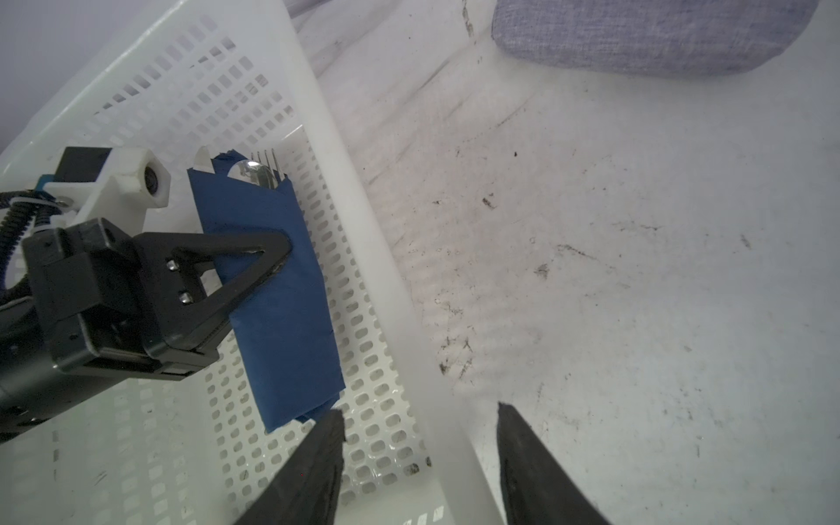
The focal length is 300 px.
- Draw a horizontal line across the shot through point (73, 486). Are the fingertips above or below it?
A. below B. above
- B
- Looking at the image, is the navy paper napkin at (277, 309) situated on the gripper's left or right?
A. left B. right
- A
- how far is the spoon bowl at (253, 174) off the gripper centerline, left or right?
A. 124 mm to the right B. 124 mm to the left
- B
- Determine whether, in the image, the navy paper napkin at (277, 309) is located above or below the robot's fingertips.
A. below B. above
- B
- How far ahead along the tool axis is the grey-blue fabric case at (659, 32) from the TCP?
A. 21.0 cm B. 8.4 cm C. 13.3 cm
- C
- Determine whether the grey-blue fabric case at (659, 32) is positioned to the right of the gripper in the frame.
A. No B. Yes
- B
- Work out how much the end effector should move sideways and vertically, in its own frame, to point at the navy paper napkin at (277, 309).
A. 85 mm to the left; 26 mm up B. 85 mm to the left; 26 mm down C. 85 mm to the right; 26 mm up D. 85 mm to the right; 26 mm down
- B
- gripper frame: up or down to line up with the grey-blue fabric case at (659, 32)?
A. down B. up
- B
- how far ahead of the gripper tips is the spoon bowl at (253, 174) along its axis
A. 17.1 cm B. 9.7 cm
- A
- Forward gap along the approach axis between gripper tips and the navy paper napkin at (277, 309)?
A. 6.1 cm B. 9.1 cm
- B
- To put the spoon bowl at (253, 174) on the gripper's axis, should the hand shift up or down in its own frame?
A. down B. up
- B
